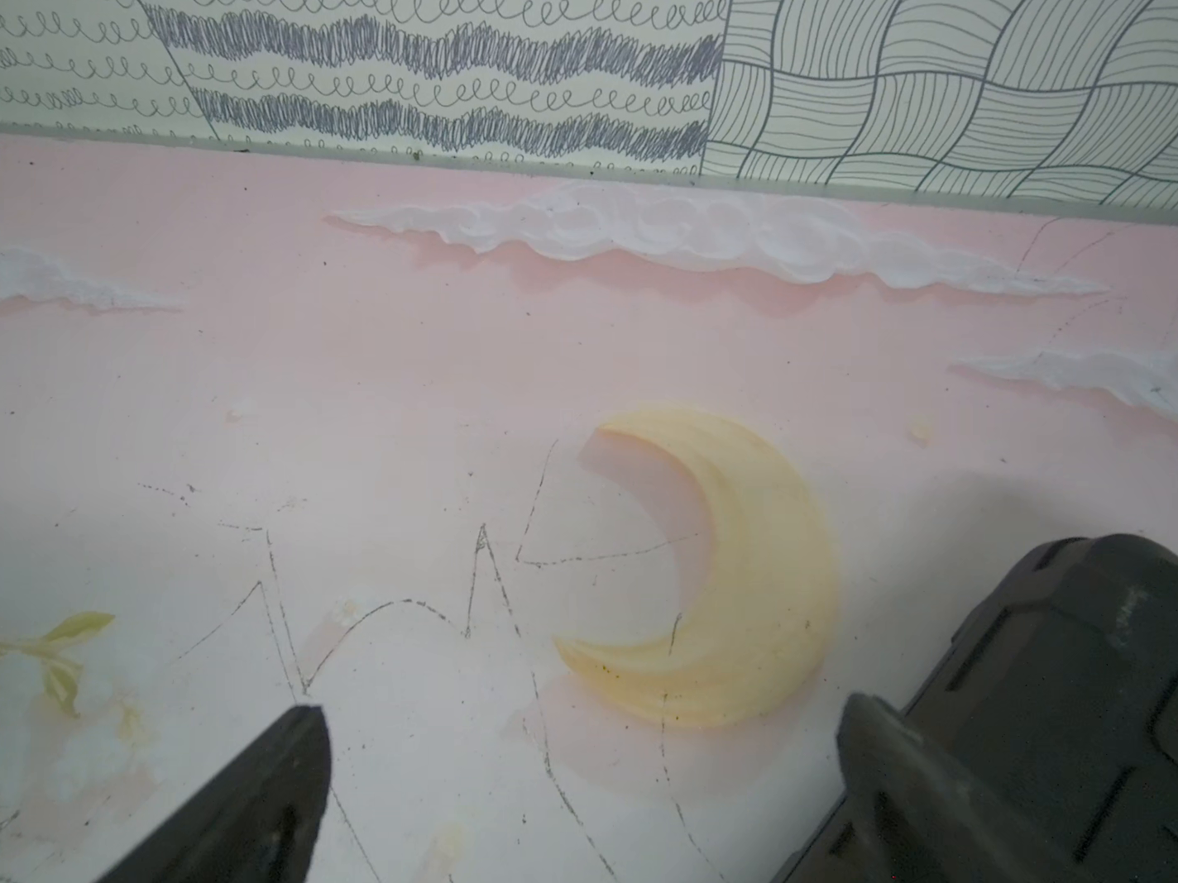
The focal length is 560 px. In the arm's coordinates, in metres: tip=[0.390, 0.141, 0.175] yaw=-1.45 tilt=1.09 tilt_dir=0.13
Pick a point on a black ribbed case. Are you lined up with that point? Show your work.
Black ribbed case: at (1168, 749)
Spot straight below the gripper: (584, 799)
Error right in the image ≈ 0.169 m
Error up in the image ≈ 0.008 m
Image right, in the arm's axes = (cos(yaw), sin(yaw)) = (cos(-1.45), sin(-1.45)) = (0.121, -0.993)
Image up, in the arm's axes = (-sin(yaw), cos(yaw)) = (0.993, 0.121)
Move = error right * image right + error up * image up = 0.169 * (0.121, -0.993) + 0.008 * (0.993, 0.121) = (0.028, -0.167) m
Target = tip + move = (0.390, 0.141) + (0.028, -0.167) = (0.418, -0.026) m
Distance to move = sqrt(0.028^2 + (-0.167)^2) = 0.169 m
Lined up (within 0.02 m)? 0.169 >= 0.02, so no
